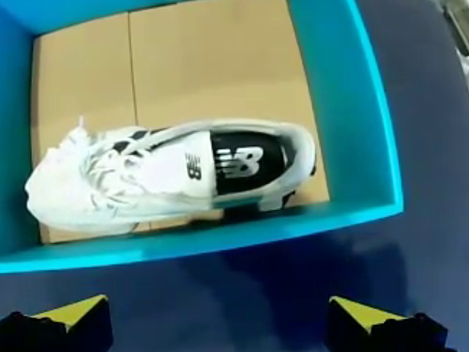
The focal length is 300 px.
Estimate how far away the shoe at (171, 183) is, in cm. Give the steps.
True size ≈ 7.2 cm
Endpoints: (169, 129), (173, 218)
Size in pixels = √((173 - 169)² + (218 - 129)²) = 89 px
Depth = focal length · true size / size in pixels = 300 · 7.2 / 89 = 24.3 cm
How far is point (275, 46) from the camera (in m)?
0.343
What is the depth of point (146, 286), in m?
0.334
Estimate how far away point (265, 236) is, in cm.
20.0
